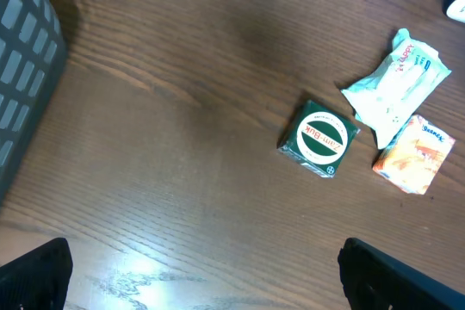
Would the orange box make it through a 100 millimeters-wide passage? Yep
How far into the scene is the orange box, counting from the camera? About 297 millimeters.
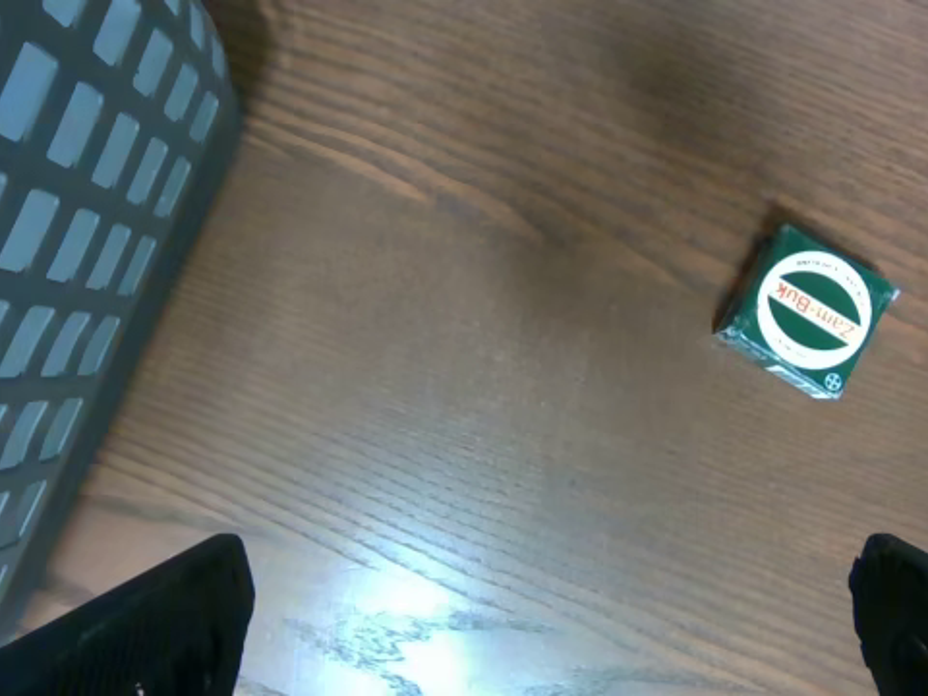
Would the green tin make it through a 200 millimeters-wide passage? Yep
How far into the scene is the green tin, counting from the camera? About 296 millimeters.
